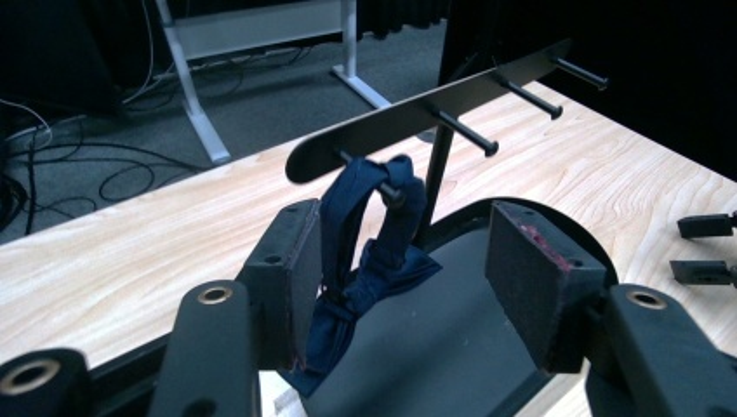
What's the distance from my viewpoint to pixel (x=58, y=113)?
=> 149.1 centimeters
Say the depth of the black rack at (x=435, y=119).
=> 20.7 centimeters
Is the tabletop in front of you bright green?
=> No, the tabletop is a light wood colour.
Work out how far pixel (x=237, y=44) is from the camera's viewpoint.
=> 146.9 centimeters
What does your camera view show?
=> A dark blue bow tie hangs from a peg on a black stand on a table, with my gripper's two dark fingers on either side of it.
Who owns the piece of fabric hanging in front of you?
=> I can't tell who owns it from this photo.
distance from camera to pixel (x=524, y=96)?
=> 22.9 centimeters
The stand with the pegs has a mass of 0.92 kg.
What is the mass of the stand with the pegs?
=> The stand has a mass of 0.92 kg.
